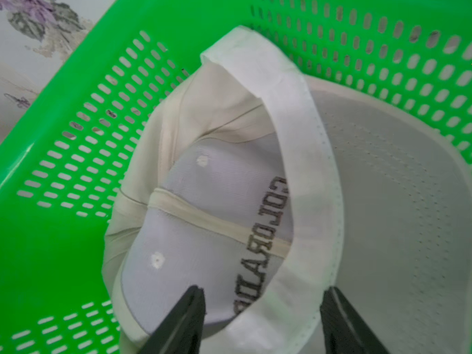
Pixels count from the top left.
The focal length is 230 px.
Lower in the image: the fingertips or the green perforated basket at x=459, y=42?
the fingertips

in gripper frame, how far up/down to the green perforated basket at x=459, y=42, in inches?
up by 3.5 inches

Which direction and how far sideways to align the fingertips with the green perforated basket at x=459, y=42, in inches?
right by 3.2 inches

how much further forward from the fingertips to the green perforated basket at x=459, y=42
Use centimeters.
4.4 centimeters

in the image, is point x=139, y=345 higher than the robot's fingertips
no

